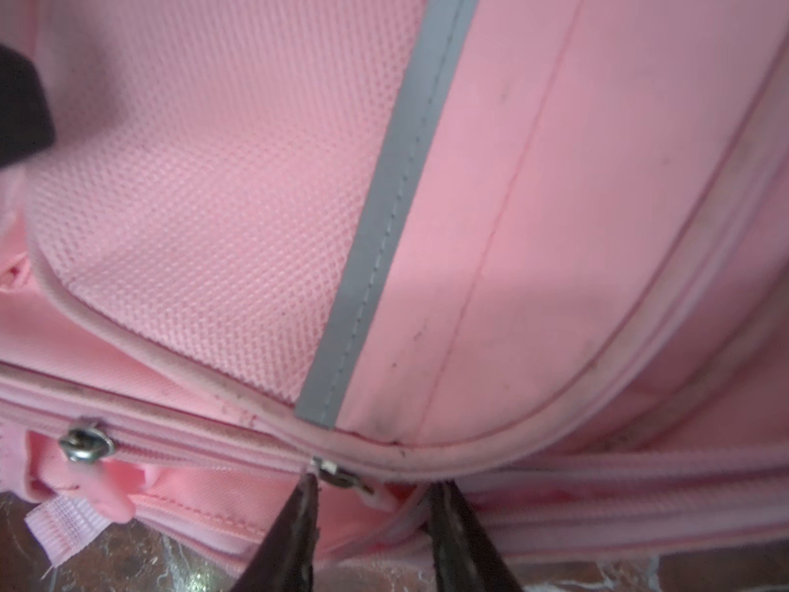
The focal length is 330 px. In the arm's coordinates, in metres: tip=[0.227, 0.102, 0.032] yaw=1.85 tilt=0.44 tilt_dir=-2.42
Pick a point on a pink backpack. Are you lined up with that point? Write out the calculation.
Pink backpack: at (411, 241)
Where the gripper would land: (374, 488)
Error right in the image: about 0.010 m
Error up in the image: about 0.064 m
Image right, in the arm's axes = (cos(yaw), sin(yaw)) = (cos(1.85), sin(1.85)) = (-0.276, 0.961)
Image up, in the arm's axes = (-sin(yaw), cos(yaw)) = (-0.961, -0.276)
Move = error right * image right + error up * image up = 0.010 * (-0.276, 0.961) + 0.064 * (-0.961, -0.276) = (-0.064, -0.008) m
New position = tip + move = (0.227, 0.102) + (-0.064, -0.008) = (0.163, 0.094) m
Length of the move = sqrt((-0.064)^2 + (-0.008)^2) = 0.064 m
Lined up (within 0.02 m)? 0.064 >= 0.02, so no
